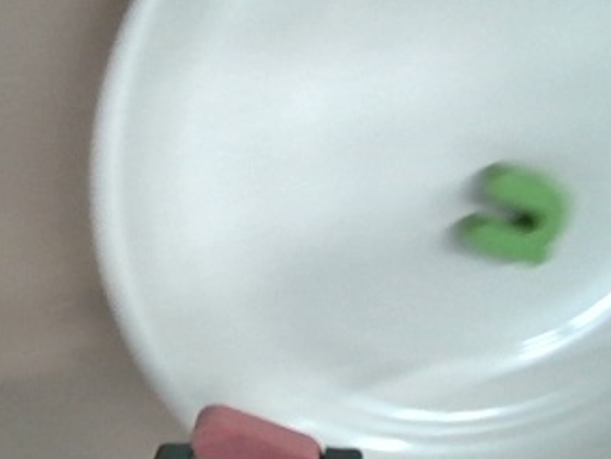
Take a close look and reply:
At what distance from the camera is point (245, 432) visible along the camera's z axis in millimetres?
151

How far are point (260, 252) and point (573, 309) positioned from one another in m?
0.092

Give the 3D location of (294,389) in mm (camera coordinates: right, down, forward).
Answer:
(-3, 43, 225)

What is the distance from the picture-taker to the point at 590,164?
0.216 metres

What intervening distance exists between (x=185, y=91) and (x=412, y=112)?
56 mm

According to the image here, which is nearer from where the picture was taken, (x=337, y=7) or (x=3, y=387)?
(x=337, y=7)

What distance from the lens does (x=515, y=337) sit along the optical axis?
0.235 meters

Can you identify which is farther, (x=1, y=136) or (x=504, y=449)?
(x=504, y=449)

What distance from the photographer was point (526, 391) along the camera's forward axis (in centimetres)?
24.1

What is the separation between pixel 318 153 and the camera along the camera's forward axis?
0.664 ft

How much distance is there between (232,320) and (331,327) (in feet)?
0.090

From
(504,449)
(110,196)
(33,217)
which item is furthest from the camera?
(504,449)

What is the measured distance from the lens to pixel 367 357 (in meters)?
0.228

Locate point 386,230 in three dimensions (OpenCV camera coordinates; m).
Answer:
(0.021, 0.000, 0.214)

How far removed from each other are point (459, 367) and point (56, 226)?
116 millimetres

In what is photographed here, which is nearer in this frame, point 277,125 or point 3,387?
point 277,125

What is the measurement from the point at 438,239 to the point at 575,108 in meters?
0.048

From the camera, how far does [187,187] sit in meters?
0.195

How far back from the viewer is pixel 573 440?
0.797 ft

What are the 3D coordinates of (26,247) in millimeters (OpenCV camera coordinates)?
(-69, 4, 207)

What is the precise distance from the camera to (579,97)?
0.208 m

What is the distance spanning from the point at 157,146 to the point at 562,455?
14.8 centimetres

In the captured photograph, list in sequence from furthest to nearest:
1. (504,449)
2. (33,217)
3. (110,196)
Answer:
(504,449)
(33,217)
(110,196)
